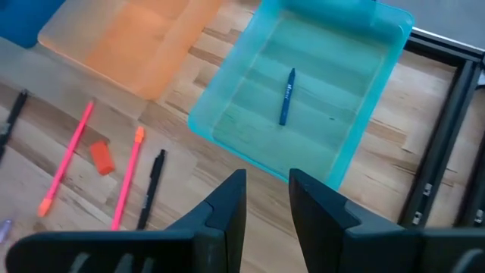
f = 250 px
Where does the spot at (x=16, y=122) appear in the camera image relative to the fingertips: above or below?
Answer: Above
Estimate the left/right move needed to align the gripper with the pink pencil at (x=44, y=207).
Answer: Left by 11.8 inches
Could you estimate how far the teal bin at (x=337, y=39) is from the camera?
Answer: 14.7 inches
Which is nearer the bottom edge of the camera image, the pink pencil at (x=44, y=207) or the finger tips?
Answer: The pink pencil at (x=44, y=207)
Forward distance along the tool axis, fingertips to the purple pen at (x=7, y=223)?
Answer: 7.3 inches
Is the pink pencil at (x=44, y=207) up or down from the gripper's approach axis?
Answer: Down
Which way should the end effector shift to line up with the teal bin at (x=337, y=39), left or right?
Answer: Right
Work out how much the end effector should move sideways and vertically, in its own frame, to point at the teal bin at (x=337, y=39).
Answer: Right by 5.0 inches / up by 2.6 inches
